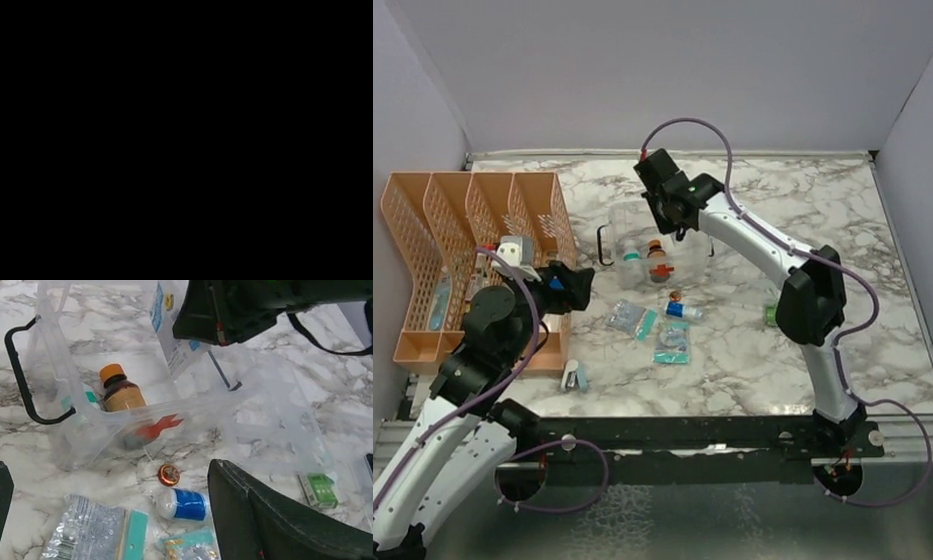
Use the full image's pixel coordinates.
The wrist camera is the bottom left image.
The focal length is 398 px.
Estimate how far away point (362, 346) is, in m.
0.80
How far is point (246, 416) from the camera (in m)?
0.57
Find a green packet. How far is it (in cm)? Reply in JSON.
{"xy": [319, 488], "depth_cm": 52.1}
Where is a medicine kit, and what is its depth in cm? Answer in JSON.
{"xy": [95, 437], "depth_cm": 36.1}
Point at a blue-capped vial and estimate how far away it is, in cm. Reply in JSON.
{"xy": [184, 503], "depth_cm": 41.7}
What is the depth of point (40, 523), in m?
0.38
